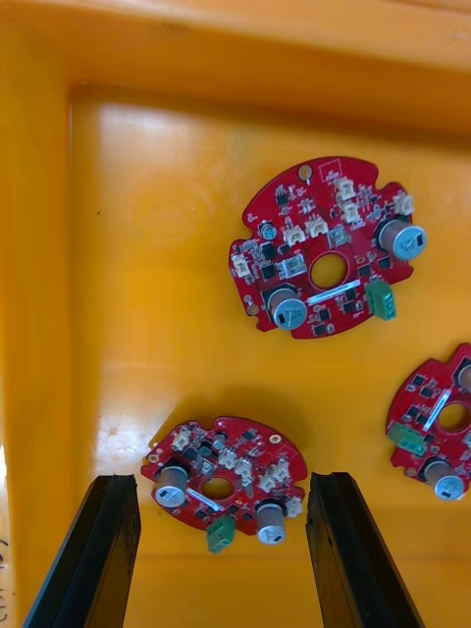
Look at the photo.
How far off is the surface at 147,392 from whoever took this picture?
[A] 11.2 cm [B] 21.0 cm
[B] 21.0 cm
Depth reading at the surface at 31,388?
[A] 22.9 cm [B] 33.5 cm [C] 15.6 cm
[C] 15.6 cm
Checking: how far is the surface at 16,112 from my camera right now?
[A] 12.8 cm [B] 9.1 cm
[A] 12.8 cm
Tell me if the surface at 258,42 is farther away than the surface at 301,290.
[A] Yes [B] No
[B] No
Need depth of the surface at 206,392 from the camera.
[A] 21.3 cm [B] 9.7 cm
[A] 21.3 cm
How far into the scene is the surface at 340,284, counting from the camera?
[A] 19.6 cm [B] 34.2 cm [C] 59.7 cm
[A] 19.6 cm
Roughly how far is the surface at 258,42 from the surface at 31,388 in the actual scene?
[A] 30.3 cm [B] 14.9 cm
[B] 14.9 cm
